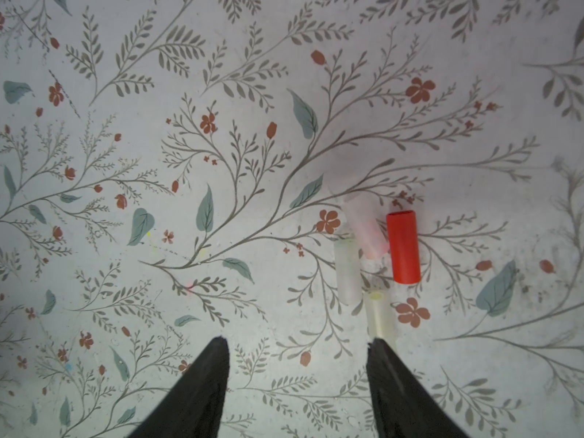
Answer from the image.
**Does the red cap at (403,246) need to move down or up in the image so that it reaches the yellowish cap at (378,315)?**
Down.

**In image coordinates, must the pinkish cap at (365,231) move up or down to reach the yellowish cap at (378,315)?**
Down.

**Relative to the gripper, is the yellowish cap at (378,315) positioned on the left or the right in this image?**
Right.

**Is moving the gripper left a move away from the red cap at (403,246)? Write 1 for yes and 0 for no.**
1

